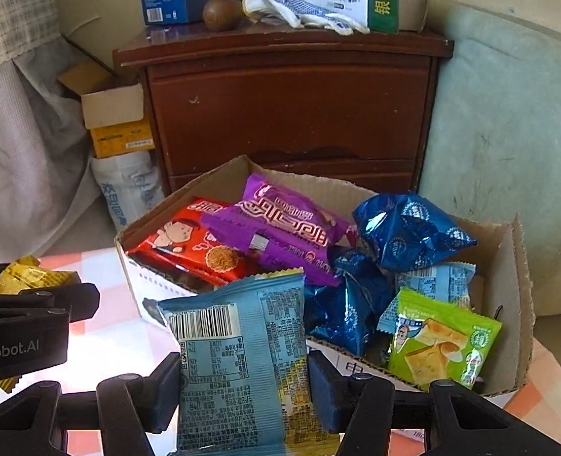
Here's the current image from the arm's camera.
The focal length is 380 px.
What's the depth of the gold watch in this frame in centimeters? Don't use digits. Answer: not found
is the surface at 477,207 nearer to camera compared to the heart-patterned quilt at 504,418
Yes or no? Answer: not in view
Find the difference in distance from the camera, the surface at 434,184 versus the surface at 560,226. [centimeters] Don't use digits. Answer: twenty-seven centimetres
Can you estimate how far the surface at 150,203 is from the green packet at 443,344 in centimeters? Don't use digits. Answer: sixty-seven centimetres
Find a purple packet and give the pixel. Answer: 281,227
Give the pixel coordinates of a light blue snack packet. Answer: 240,365
